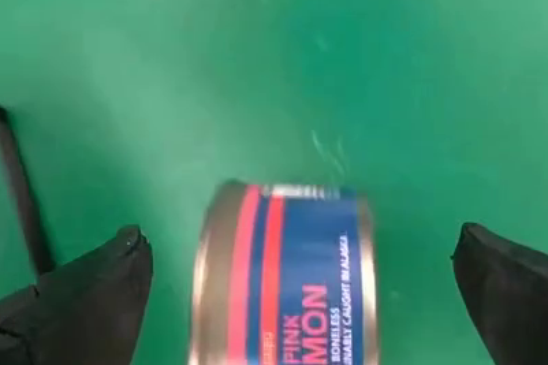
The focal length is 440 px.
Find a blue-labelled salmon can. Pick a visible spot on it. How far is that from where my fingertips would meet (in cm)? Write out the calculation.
Where the fingertips would meet: pixel (303, 250), depth ~ 11.0 cm
Blue-labelled salmon can: pixel (283, 353), depth ~ 9.8 cm
Ahead = object depth - fingertip depth = 9.8 - 11.0 = -1.2 cm
Right of the fingertips ~ -0.5 cm
Down from the fingertips ~ 2.1 cm
Distance = sqrt(ahead**2 + right**2 + down**2) = sqrt((-1.2)**2 + (-0.5)**2 + 2.1**2) = 2.5 cm
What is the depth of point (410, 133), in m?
0.183
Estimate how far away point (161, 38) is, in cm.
21.6
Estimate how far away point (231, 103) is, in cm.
20.2
